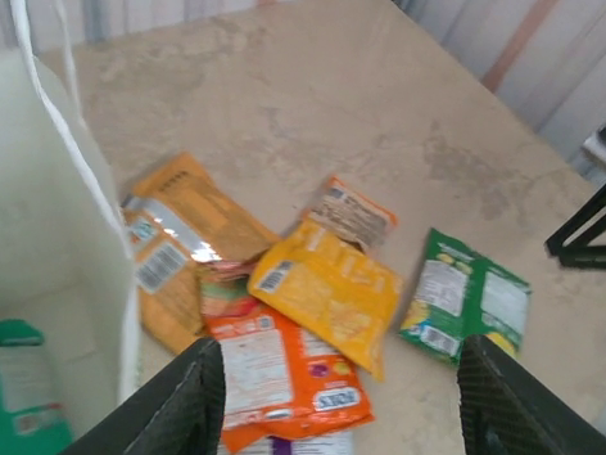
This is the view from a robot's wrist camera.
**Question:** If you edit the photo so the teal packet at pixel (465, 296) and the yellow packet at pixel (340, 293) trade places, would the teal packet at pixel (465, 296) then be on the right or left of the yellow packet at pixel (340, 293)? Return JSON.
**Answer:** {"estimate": "left"}

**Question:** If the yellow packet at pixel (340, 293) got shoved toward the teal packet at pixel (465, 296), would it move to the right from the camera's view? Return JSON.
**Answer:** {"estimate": "yes"}

